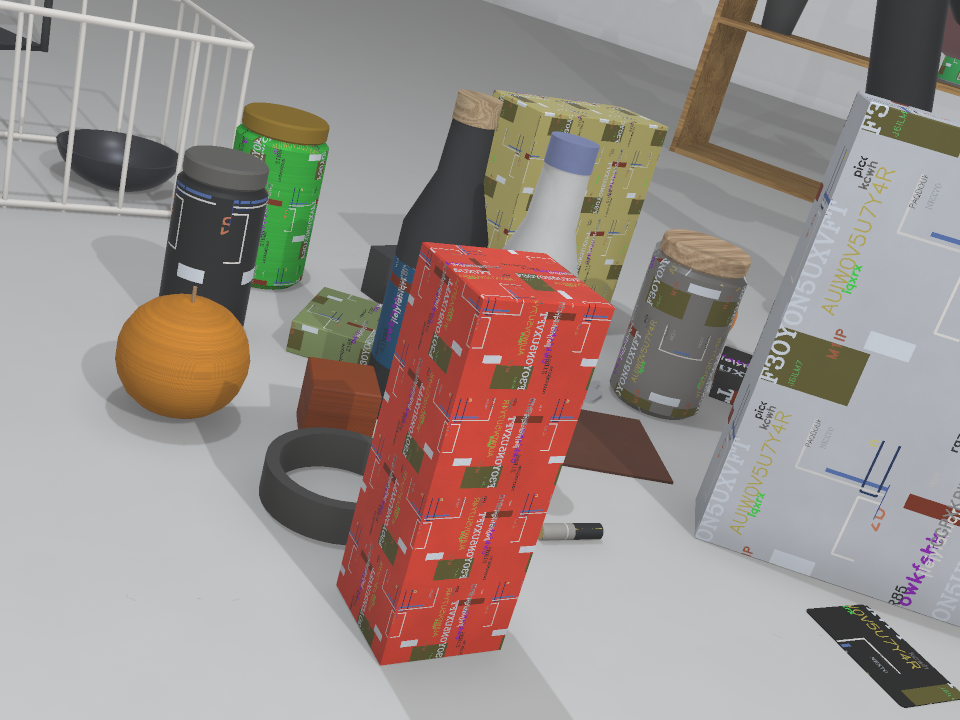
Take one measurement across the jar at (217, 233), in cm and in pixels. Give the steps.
Physical size ≈ 6.3 cm
Opposite edges: (170, 224), (259, 241)
Size in pixels = √((259 - 170)² + (241 - 224)²) = 91 px
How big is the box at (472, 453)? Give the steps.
Physical size ≈ 20.7 cm
Opposite edges: (421, 659), (524, 251)
Size in pixels = √((524 - 421)² + (659 - 251)²) = 421 px
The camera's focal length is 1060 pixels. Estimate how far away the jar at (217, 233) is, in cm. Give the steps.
Distance = focal length · physical size / size in pixels = 1060 · 6.3 / 91 = 73.4 cm
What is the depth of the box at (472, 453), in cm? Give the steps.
Distance = focal length · physical size / size in pixels = 1060 · 20.7 / 421 = 52.1 cm
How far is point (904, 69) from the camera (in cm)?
108.0
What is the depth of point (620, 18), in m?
3.999
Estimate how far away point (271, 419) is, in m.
0.707
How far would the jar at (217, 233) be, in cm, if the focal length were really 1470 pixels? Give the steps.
Distance = focal length · physical size / size in pixels = 1470 · 6.3 / 91 = 101.8 cm
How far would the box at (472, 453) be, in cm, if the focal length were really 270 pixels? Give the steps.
Distance = focal length · physical size / size in pixels = 270 · 20.7 / 421 = 13.3 cm
